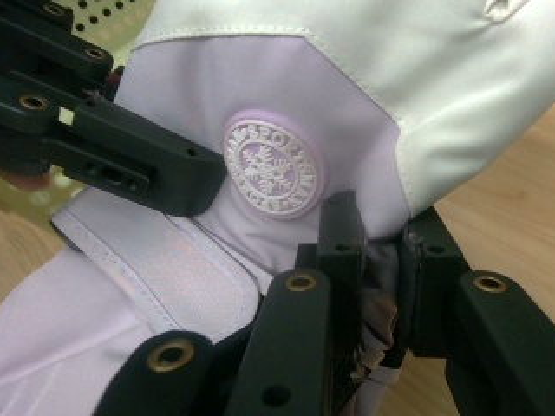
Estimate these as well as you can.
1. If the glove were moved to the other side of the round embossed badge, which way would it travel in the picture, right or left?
left
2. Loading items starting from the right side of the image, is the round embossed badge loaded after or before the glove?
after
